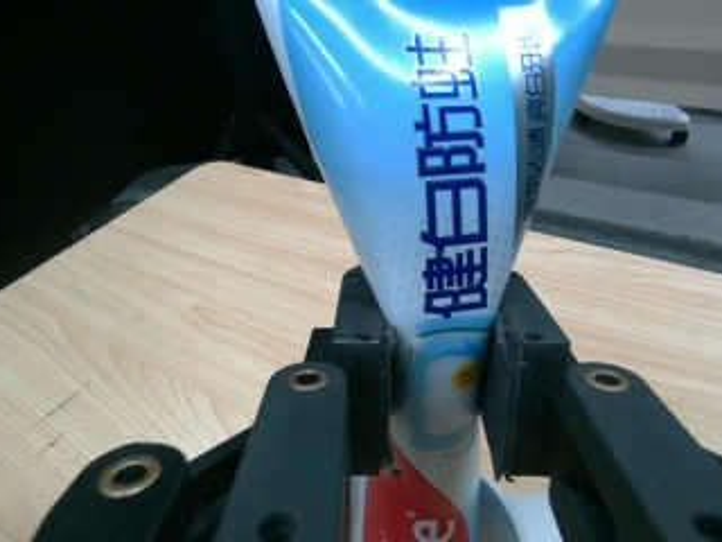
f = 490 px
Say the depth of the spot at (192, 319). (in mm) The camera is 354 millimeters from the spot at (192, 319).
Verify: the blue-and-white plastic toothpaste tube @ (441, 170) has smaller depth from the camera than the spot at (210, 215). Yes
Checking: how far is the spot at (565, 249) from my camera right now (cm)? Close to 36.9 centimeters.
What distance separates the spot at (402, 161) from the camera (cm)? That's 7.1 centimeters.
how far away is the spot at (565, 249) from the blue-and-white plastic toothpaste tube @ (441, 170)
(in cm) About 33.1 centimeters.
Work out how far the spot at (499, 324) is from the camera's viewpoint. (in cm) 8.0 centimeters, roughly.
